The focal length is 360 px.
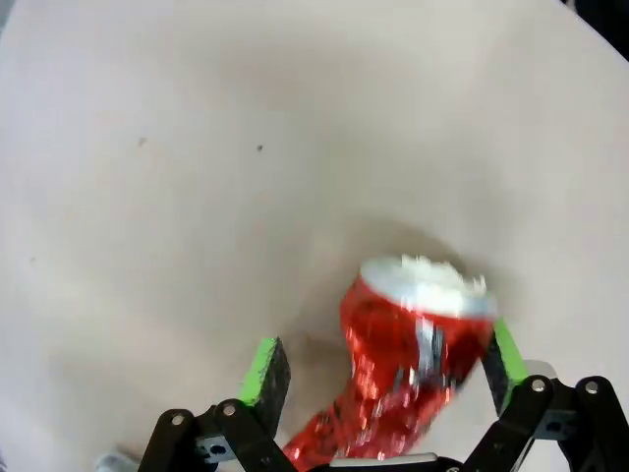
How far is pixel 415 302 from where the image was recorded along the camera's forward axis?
104 mm

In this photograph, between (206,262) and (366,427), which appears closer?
(366,427)

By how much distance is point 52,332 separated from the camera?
6.36 inches

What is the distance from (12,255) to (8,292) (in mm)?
27

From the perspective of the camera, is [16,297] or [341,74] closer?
[341,74]

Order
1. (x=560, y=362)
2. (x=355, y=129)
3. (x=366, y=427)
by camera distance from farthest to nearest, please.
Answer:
(x=560, y=362) > (x=355, y=129) > (x=366, y=427)

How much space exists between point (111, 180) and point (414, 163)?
5.13 inches

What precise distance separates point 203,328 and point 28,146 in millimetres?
132

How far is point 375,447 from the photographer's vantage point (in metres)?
0.113

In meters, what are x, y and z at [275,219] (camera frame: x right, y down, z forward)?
(-0.016, -0.009, 0.143)

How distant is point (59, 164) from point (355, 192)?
0.461ft

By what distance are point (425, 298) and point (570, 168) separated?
0.103 metres

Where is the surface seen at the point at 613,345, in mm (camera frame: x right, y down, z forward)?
(183, 64, 155)

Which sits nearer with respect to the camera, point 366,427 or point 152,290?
point 366,427

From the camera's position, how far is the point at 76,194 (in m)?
0.142

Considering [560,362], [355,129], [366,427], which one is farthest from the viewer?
[560,362]

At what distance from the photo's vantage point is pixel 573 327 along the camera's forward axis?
15.2cm

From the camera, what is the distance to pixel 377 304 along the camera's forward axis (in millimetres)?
109

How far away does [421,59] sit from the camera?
12.5 cm

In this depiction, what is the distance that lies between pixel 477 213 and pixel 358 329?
0.073 meters

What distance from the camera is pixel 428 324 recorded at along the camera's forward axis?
0.102 meters

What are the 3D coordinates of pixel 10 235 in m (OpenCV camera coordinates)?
(-0.171, -0.003, 0.148)

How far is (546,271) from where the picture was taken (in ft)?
0.475
